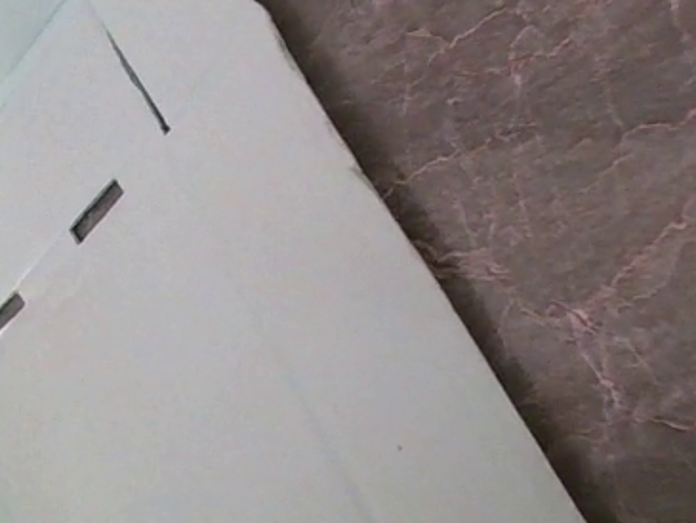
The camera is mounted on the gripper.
Operator: Distance of the point at (x=510, y=315) from the lens?
Robot: The point at (x=510, y=315) sits about 12.8 centimeters away.
Operator: I need the actual distance from the point at (x=569, y=92) to the point at (x=510, y=315), not the on-screen one.
Robot: They're about 3.9 centimeters apart.
Operator: Estimate how far from the lens the point at (x=342, y=126) is.
Robot: 14.8 centimeters.
Operator: nearer the camera? the point at (x=195, y=237) or the point at (x=380, y=31)
Robot: Should be the point at (x=380, y=31).
Operator: Find the depth of the point at (x=569, y=92).
Robot: About 12.3 centimeters from the camera.
Operator: Does the point at (x=161, y=390) lie beyond 30 centimeters of the camera?
Robot: no
Operator: For this image, is the point at (x=214, y=58) less than 10 centimeters away from the camera?
Robot: no
